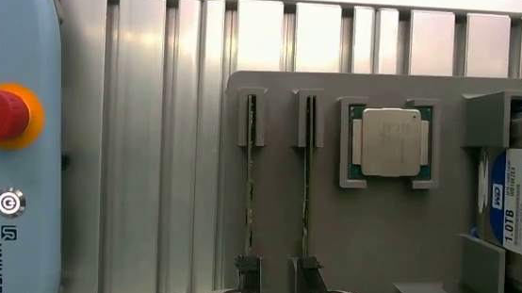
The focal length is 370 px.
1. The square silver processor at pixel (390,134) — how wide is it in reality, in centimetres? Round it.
4 centimetres.
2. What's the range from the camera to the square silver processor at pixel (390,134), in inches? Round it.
9 inches.
